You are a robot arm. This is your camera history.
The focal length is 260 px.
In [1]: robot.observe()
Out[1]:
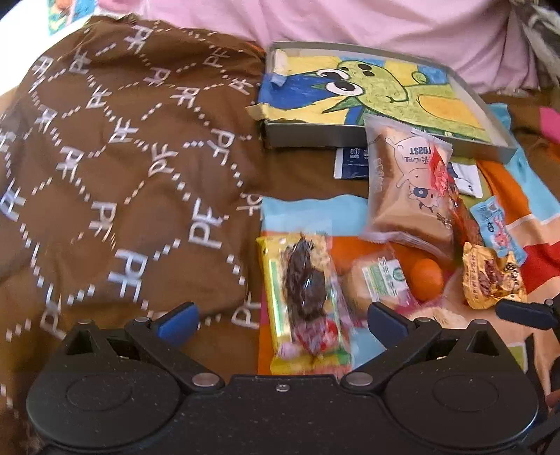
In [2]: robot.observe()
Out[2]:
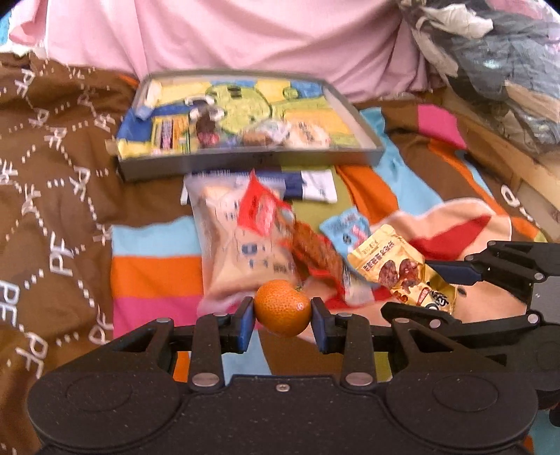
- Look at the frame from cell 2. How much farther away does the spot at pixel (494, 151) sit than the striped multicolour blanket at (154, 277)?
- 15.8 centimetres.
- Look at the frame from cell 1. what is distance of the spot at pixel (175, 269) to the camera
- 17.9 centimetres.
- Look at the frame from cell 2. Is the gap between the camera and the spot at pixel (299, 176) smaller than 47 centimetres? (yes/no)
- Yes.
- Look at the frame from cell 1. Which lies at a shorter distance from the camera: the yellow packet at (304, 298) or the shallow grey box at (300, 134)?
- The yellow packet.
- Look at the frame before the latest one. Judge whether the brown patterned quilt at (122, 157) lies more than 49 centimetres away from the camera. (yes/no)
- No.
